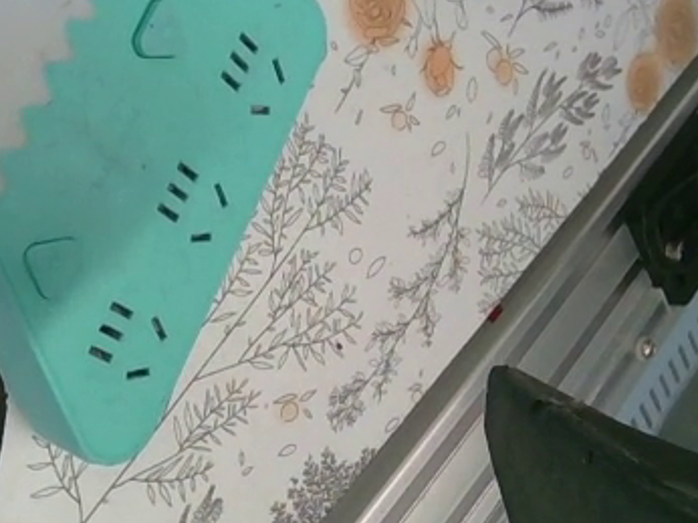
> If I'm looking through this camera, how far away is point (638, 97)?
41.3 cm.
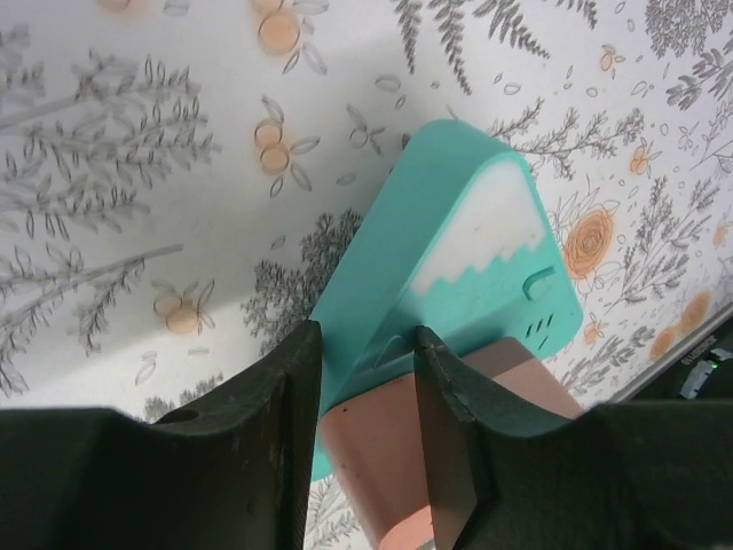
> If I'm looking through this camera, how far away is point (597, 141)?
22.1 cm.
